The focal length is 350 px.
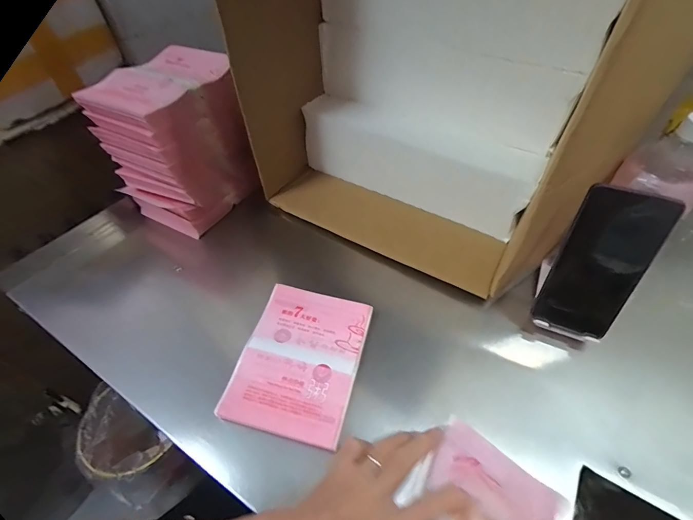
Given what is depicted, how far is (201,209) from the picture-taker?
1.693 feet

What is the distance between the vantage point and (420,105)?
0.662m

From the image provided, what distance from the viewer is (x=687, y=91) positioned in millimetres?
428

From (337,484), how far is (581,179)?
0.360 meters

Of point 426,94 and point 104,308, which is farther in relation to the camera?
point 104,308

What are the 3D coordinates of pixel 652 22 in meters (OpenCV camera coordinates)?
(0.199, -0.155, 0.231)

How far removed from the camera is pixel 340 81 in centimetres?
56.1

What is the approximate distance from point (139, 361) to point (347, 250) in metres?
0.593

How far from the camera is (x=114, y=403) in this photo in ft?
2.631

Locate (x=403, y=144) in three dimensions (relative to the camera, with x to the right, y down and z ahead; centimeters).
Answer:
(11.5, -23.2, 71.3)

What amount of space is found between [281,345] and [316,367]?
49 millimetres

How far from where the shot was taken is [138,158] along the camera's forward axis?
448 mm

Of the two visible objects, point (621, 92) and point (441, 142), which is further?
point (441, 142)

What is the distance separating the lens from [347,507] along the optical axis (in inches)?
10.99

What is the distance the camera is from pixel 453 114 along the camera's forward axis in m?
0.691

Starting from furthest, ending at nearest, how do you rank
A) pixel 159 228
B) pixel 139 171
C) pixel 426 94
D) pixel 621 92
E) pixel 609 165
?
pixel 426 94 → pixel 159 228 → pixel 139 171 → pixel 609 165 → pixel 621 92

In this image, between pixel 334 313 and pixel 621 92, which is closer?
pixel 621 92

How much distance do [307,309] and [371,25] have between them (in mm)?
417

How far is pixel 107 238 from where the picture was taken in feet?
1.743

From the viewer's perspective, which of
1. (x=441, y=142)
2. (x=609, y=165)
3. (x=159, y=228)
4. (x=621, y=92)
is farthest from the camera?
(x=441, y=142)

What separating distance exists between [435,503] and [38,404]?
973 mm

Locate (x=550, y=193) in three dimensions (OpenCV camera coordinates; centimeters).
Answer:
(18.5, -6.0, 32.3)

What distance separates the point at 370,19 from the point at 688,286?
1.834 ft
